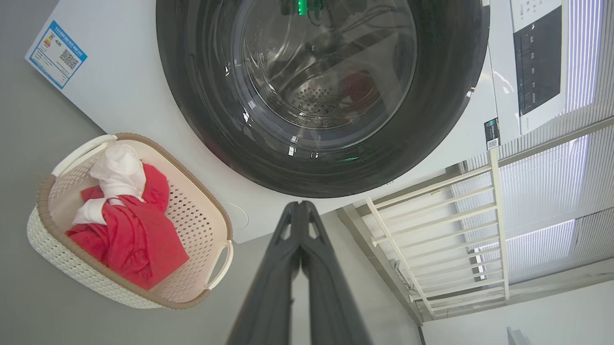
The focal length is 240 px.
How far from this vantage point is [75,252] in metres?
0.273

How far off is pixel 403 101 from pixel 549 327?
3157mm

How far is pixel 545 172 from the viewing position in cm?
159.3

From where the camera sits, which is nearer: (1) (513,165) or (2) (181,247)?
(2) (181,247)

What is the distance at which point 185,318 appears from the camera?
0.510 m

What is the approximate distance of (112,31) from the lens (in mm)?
363

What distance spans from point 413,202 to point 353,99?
1701mm

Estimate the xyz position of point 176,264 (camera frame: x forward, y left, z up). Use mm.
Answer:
(421, 241, -144)

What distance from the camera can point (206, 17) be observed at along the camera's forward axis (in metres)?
0.331

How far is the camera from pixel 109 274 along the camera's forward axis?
0.298 metres

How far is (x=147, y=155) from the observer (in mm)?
447

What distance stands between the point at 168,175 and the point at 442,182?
6.025 ft

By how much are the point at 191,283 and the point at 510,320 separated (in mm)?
3218

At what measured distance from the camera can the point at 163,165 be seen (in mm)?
470

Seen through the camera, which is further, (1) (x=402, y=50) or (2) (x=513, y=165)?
(2) (x=513, y=165)

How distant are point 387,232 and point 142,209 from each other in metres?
1.946

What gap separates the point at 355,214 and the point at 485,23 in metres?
1.704

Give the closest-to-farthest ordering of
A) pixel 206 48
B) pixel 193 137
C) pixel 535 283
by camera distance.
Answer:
1. pixel 206 48
2. pixel 193 137
3. pixel 535 283

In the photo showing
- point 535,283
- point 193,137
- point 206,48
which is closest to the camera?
point 206,48

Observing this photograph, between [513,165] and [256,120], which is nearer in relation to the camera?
[256,120]

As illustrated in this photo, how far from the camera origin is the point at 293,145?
19.24 inches

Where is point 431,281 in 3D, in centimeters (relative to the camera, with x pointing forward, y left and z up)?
(250.9, -133.0, -103.8)

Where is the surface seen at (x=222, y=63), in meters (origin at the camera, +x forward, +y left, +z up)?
(0.384, 0.144, 0.203)
